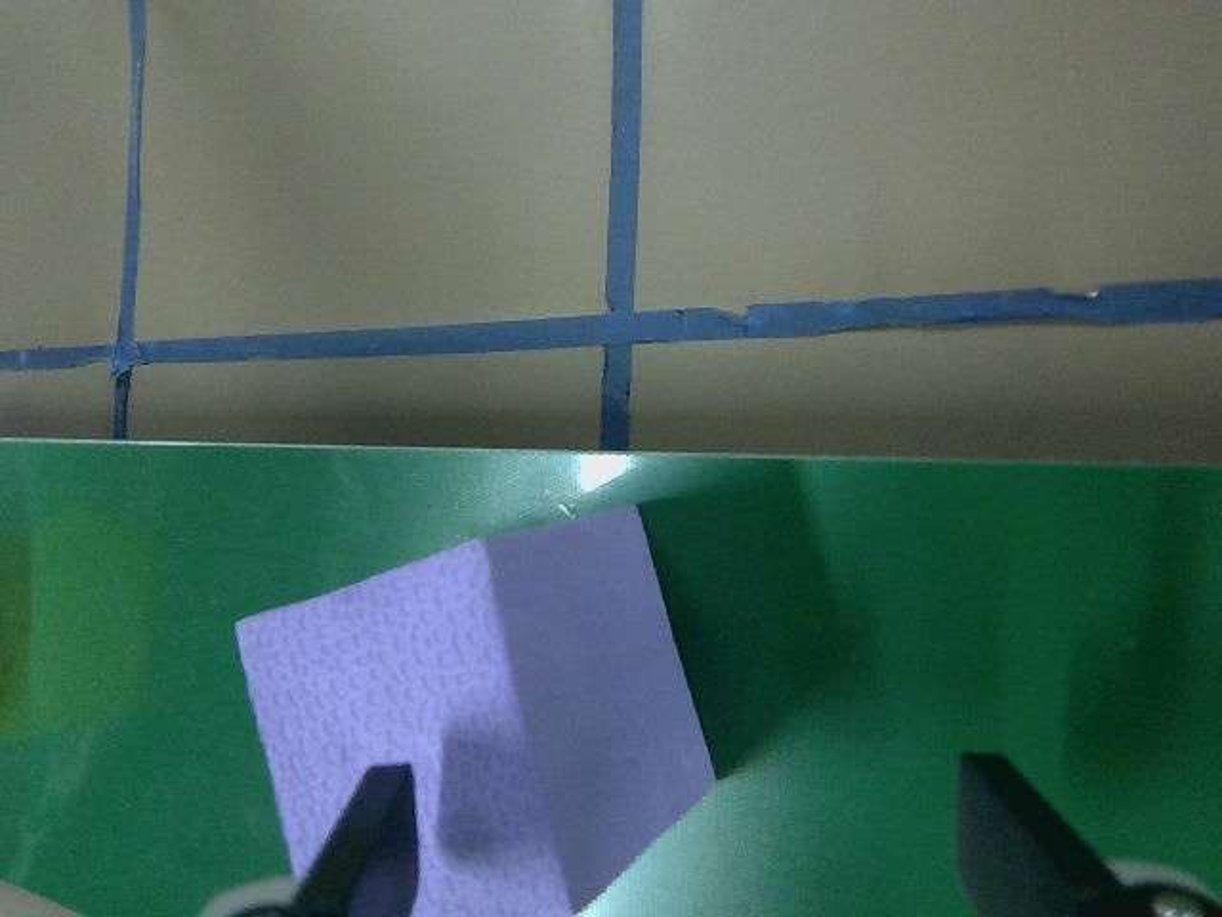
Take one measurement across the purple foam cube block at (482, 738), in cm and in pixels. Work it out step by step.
True span ≈ 8.5 cm
Opposite edges: (277, 798), (684, 680)
Span in pixels = √((684 − 277)² + (798 − 680)²) = 424 px
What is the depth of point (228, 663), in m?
0.250
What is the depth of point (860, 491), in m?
0.172
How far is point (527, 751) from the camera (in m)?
0.145
